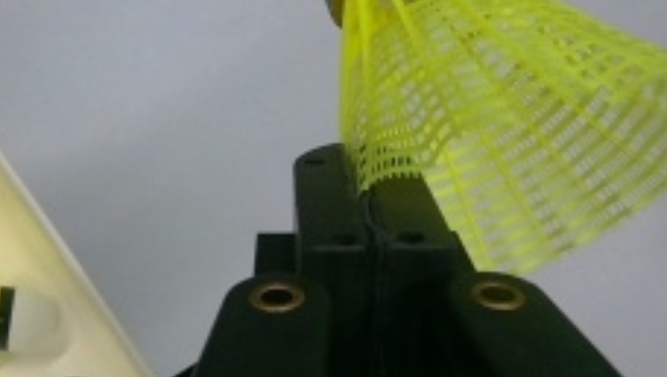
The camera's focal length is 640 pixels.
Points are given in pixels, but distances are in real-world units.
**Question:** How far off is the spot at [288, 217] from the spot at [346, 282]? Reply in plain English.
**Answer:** Straight line: 235mm.

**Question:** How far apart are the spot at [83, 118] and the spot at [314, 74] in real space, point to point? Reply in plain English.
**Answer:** They're about 126mm apart.

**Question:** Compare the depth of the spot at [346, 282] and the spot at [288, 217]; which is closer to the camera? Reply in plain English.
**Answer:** The spot at [346, 282] is closer.

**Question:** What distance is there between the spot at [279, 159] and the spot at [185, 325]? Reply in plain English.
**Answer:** ~99mm

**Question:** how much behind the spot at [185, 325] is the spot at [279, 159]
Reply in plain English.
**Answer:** Approximately 47mm.

